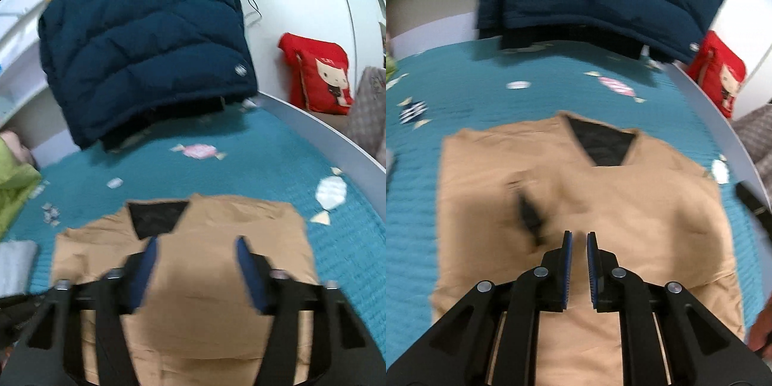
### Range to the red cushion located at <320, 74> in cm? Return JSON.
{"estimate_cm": 53.6}

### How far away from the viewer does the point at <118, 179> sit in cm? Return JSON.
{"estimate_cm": 49.9}

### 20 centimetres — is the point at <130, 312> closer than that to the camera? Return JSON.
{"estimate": true}

